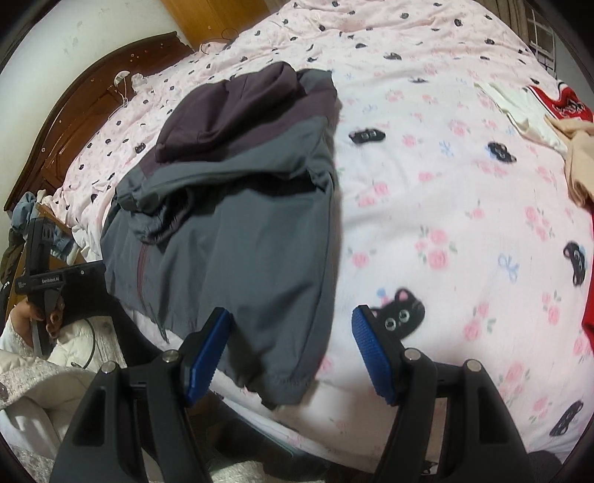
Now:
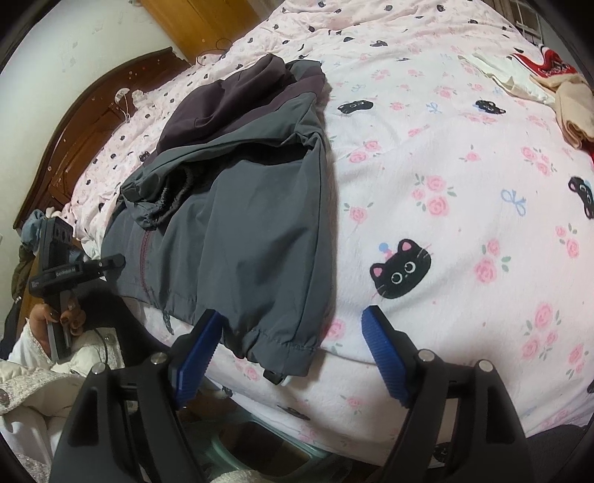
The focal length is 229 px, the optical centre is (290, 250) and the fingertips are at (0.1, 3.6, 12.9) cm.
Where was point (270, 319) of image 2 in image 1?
[271, 358]
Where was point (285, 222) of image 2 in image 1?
[290, 274]
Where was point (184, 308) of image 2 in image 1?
[183, 329]
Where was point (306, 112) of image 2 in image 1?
[317, 144]
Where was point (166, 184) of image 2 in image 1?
[166, 203]
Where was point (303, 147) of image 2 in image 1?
[312, 184]
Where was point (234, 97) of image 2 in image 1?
[241, 113]
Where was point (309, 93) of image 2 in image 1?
[321, 118]
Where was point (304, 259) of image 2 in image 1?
[307, 311]
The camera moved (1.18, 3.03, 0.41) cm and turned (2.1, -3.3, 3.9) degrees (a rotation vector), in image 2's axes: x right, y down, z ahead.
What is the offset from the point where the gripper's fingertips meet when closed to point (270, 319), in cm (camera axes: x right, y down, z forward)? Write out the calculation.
Match in image 1: (271, 358)
Lens distortion: too large to triangulate
Depth by eye ≈ 11.8 cm
Right of the camera ≈ -1.1 cm
Down from the camera ≈ 3.7 cm
Offset = (right, down, depth) - fingertips = (-1.1, 3.7, 11.8) - (0.1, 3.6, 12.9) = (-1.2, 0.1, -1.1) cm
Would the fingertips close on that exact spot? yes
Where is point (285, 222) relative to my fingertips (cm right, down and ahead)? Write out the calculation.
Match in image 1: (290, 274)
Lens distortion: small
Corrected for the turn = (290, 274) rotated by (-2.1, 3.3, -3.9) degrees = (305, 282)
Shift in y = 282 - 222 = 60 px
Pixels from centre = 282 - 250 = 32 px
Depth = (focal length * move down - pixels from centre * move ahead) / shift = (229 * 3.03 - 32 * 0.41) / 60 = (693.87 - 13.12) / 60 = 680.75 / 60 = 11.3 cm
Right of the camera = (x - centre x) * depth / focal length = (285 - 290) * 11.3 / 229 = -0.2 cm
Down from the camera = (y - centre y) * depth / focal length = (222 - 250) * 11.3 / 229 = -1.4 cm
Offset = (right, down, depth) - fingertips = (-0.2, -1.4, 11.3) - (0.1, 3.6, 12.9) = (-0.3, -5.0, -1.6) cm
Would the fingertips close on that exact spot? no
